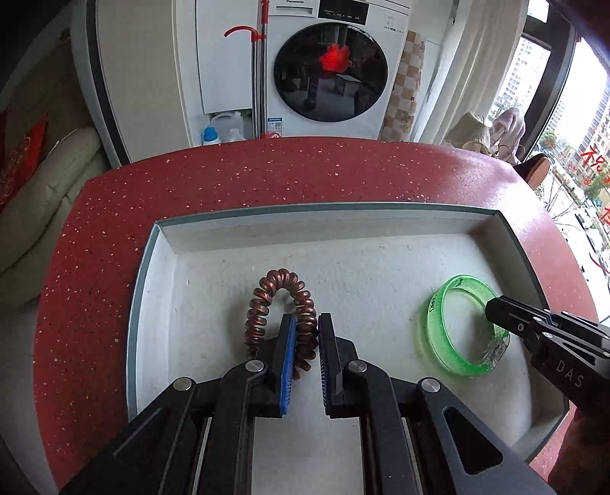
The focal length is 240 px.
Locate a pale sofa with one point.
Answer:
(42,198)

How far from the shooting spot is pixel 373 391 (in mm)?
63

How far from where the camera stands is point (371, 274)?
6.13 inches

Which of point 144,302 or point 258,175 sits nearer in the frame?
point 144,302

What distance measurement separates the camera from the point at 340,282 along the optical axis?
0.493ft

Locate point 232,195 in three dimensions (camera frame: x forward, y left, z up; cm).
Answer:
(19.3, 6.5, 5.7)

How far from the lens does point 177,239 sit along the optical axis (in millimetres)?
140

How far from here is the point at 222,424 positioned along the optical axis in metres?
0.048

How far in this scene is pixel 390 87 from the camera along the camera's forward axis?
2.712ft

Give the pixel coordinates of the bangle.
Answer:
(442, 328)

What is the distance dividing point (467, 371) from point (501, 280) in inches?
4.25

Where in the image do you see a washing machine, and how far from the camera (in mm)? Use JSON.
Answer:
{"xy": [328, 69], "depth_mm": 729}

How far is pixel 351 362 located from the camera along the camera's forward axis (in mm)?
78

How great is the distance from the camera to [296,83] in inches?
30.42

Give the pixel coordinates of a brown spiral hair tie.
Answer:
(282, 282)

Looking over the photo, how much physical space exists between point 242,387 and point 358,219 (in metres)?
0.127

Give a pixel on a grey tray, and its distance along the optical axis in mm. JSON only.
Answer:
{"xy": [145, 267], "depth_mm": 110}

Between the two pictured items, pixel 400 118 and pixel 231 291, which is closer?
pixel 231 291

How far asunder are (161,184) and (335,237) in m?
0.183

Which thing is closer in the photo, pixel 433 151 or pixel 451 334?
pixel 451 334

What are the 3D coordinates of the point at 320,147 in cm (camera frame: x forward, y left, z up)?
(24.7, -1.4, 12.9)

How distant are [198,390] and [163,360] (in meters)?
0.067
